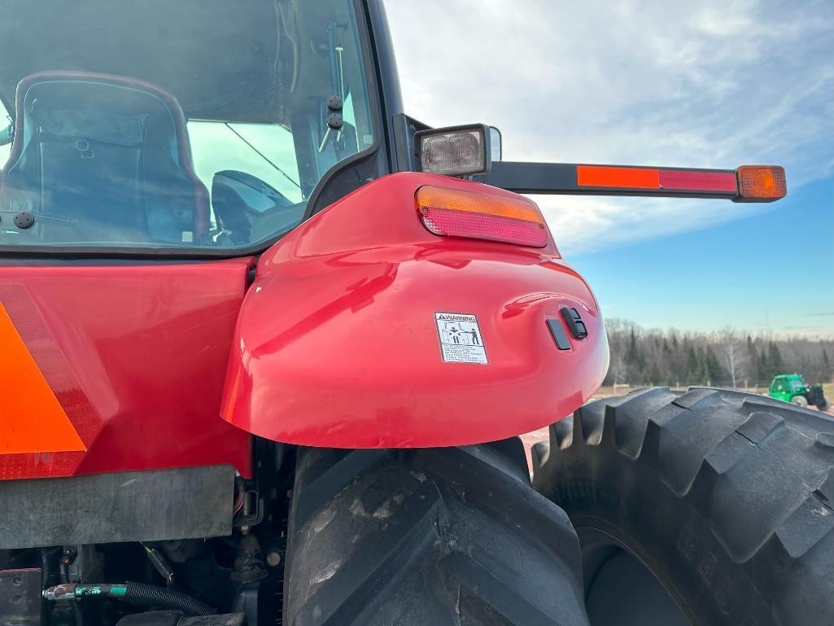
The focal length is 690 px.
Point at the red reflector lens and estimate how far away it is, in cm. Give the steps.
Location: (481, 216)
Opposite edges: (416, 203), (546, 229)
Size in pixels = sqrt((546 - 416)^2 + (229 - 203)^2) = 133 px
Physical size ≈ 23.2 cm
Distance = focal length * physical size / size in pixels = 690 * 23.2 / 133 = 120.4 cm
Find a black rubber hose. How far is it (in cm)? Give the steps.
Location: (166, 599)
Opposite edges: (126, 590), (216, 612)
Size in pixels = sqrt((216 - 126)^2 + (612 - 590)^2) = 93 px
Physical size ≈ 18.3 cm
Distance = focal length * physical size / size in pixels = 690 * 18.3 / 93 = 135.8 cm
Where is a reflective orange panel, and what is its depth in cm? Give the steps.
Location: (618, 177)
Opposite edges: (576, 174), (660, 179)
Size in pixels = sqrt((660 - 576)^2 + (179 - 174)^2) = 84 px
Physical size ≈ 21.6 cm
Distance = focal length * physical size / size in pixels = 690 * 21.6 / 84 = 177.4 cm
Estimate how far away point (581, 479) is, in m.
1.88
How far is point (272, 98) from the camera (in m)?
1.66
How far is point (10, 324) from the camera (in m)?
1.13
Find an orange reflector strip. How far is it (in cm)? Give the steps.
Location: (478, 203)
Opposite edges: (416, 195), (539, 212)
Size in pixels = sqrt((539 - 416)^2 + (212 - 195)^2) = 124 px
Physical size ≈ 22.0 cm
Distance = focal length * physical size / size in pixels = 690 * 22.0 / 124 = 122.4 cm
